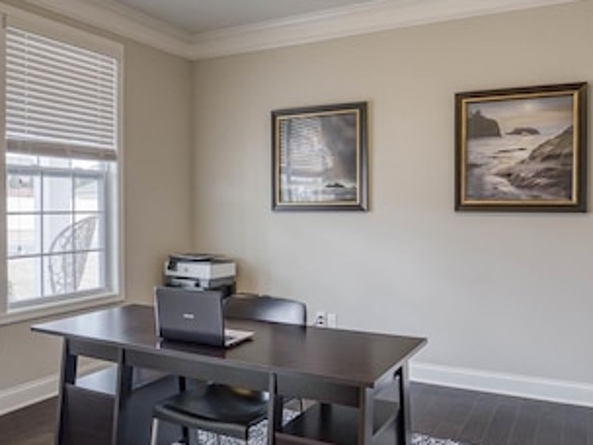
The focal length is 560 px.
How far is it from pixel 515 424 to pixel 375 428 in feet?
5.67

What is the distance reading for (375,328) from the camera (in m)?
4.13

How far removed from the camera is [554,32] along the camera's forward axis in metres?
3.53

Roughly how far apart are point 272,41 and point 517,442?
3.29 meters

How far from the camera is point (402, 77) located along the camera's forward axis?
4.00m

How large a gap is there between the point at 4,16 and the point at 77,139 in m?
0.86

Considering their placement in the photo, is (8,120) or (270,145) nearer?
(8,120)

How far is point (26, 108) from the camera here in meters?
3.50

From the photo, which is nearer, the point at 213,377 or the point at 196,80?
the point at 213,377

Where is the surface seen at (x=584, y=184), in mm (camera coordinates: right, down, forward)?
(1755, -234, 3453)

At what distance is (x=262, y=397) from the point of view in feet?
7.92

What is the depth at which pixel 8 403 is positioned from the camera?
3396 millimetres

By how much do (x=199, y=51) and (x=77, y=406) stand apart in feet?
10.8

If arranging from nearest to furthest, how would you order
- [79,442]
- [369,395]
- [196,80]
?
[369,395] → [79,442] → [196,80]

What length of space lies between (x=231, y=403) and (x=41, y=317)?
73.7 inches

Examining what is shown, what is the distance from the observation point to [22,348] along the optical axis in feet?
11.5

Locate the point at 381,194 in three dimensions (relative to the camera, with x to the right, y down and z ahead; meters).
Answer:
(0.61, -0.21, 4.10)

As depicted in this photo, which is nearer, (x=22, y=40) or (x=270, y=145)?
(x=22, y=40)

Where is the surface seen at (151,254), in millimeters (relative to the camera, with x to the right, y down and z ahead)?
(-1153, 253, 4469)

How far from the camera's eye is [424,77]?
3.92m

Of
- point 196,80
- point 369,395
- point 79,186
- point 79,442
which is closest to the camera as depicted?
point 369,395

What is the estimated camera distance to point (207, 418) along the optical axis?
2162 millimetres

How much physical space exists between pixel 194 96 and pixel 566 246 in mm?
3166
